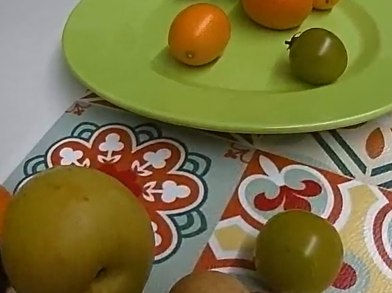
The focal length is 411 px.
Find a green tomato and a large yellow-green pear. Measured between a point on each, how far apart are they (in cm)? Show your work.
Green tomato: at (300, 252), depth ≈ 12.3 cm
Large yellow-green pear: at (77, 246), depth ≈ 10.3 cm
Gap in the image plane ≈ 6.2 cm
Depth gap = 12.3 - 10.3 = 2.0 cm
Straight-line distance = √(gap in the image plane² + depth gap²) = √(6.2² + 2.0²) = 6.5 cm
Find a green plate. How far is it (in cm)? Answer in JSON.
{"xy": [123, 52], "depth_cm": 21.3}
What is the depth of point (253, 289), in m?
0.14
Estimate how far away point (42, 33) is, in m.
0.26
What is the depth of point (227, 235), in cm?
15.4
